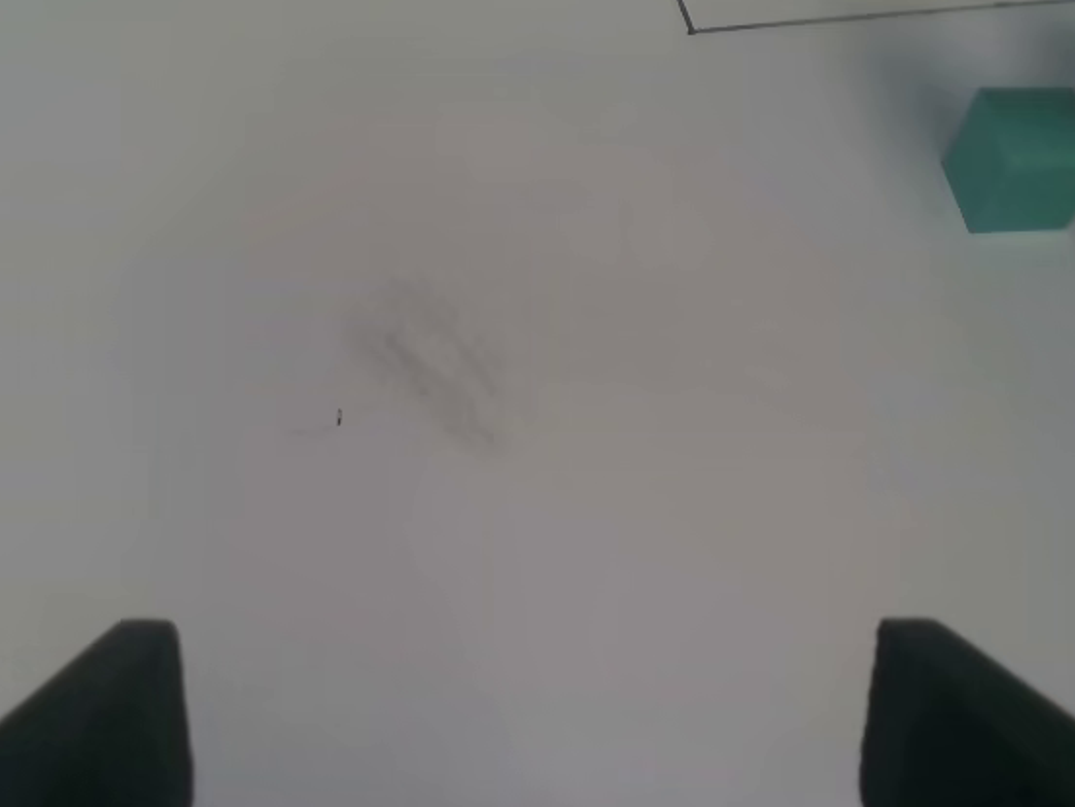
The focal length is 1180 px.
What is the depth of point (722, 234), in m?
0.47
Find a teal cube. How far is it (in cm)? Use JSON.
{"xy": [1027, 158], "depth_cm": 44.6}
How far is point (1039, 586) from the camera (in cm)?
38.7
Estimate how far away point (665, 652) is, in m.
0.37
